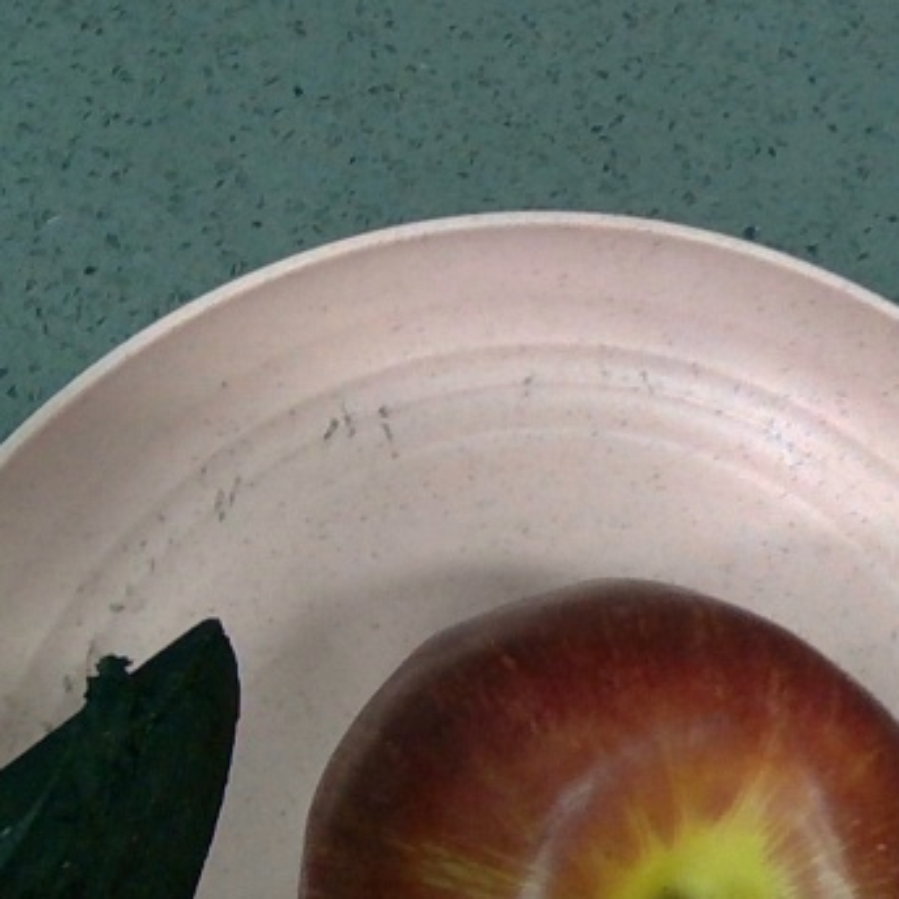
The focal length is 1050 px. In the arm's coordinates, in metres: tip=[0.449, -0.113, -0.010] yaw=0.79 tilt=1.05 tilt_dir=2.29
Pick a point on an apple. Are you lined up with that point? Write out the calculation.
Apple: at (628, 845)
Going straight down, the gripper lands at: (653, 687)
Offset right in the image ≈ -0.002 m
Offset up in the image ≈ -0.015 m
Image right, in the arm's axes = (cos(yaw), sin(yaw)) = (cos(0.79), sin(0.79)) = (0.704, 0.710)
Image up, in the arm's axes = (-sin(yaw), cos(yaw)) = (-0.710, 0.704)
Move = offset right × image right + offset up × image up = -0.002 × (0.704, 0.710) + (-0.015) × (-0.710, 0.704) = (0.009, -0.012) m
Target = tip + move = (0.449, -0.113) + (0.009, -0.012) = (0.458, -0.125) m
Length of the move = √(0.009² + (-0.012)²) = 0.015 m
Lined up (within 0.02 m)? 0.015 < 0.02, so yes
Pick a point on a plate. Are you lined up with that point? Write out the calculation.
Plate: at (414, 427)
Going straight down, the gripper lands at: (653, 687)
Offset right in the image ≈ -0.029 m
Offset up in the image ≈ 0.066 m
Image right, in the arm's axes = (cos(yaw), sin(yaw)) = (cos(0.79), sin(0.79)) = (0.704, 0.710)
Image up, in the arm's axes = (-sin(yaw), cos(yaw)) = (-0.710, 0.704)
Move = offset right × image right + offset up × image up = -0.029 × (0.704, 0.710) + 0.066 × (-0.710, 0.704) = (-0.067, 0.026) m
Target = tip + move = (0.449, -0.113) + (-0.067, 0.026) = (0.382, -0.087) m
Length of the move = √((-0.067)² + 0.026²) = 0.072 m
Lined up (within 0.02 m)? 0.072 ≥ 0.02, so no
